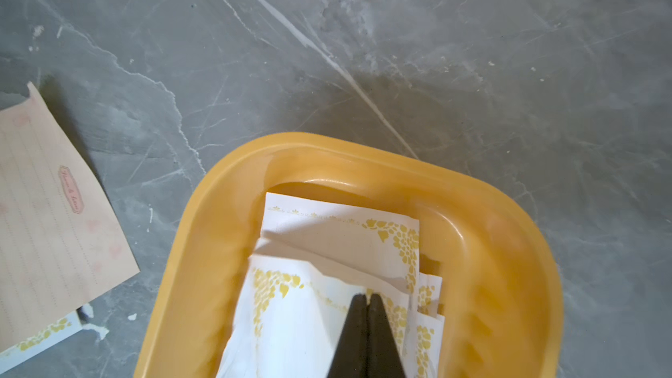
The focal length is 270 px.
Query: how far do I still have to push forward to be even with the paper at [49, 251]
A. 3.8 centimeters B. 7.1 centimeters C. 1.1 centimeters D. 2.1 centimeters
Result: B
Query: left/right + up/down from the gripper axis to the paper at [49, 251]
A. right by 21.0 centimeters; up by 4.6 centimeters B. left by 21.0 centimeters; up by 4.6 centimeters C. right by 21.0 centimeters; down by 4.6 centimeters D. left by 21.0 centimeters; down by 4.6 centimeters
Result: D
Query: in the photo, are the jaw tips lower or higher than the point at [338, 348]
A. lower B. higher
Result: B
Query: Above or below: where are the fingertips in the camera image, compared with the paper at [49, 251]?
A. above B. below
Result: B
